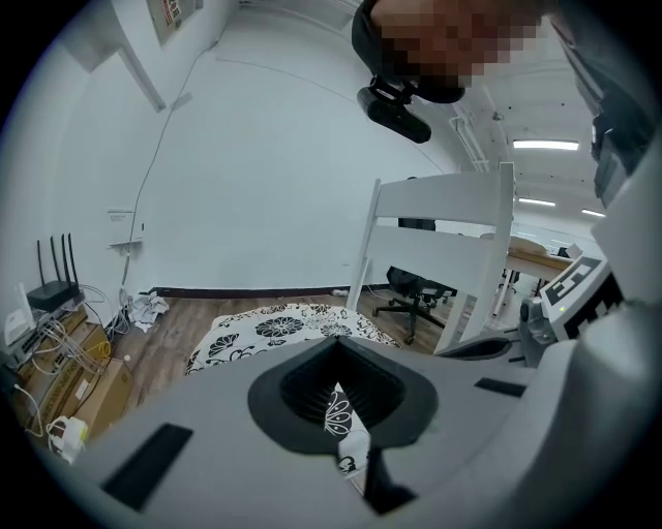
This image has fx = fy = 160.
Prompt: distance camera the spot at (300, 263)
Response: 136.0 centimetres

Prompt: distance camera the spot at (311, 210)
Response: 127.2 centimetres

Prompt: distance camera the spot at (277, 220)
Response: 116.5 centimetres

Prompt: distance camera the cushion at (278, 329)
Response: 29.1 centimetres

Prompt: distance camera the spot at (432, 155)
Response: 187.1 centimetres

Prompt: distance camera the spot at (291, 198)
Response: 116.5 centimetres

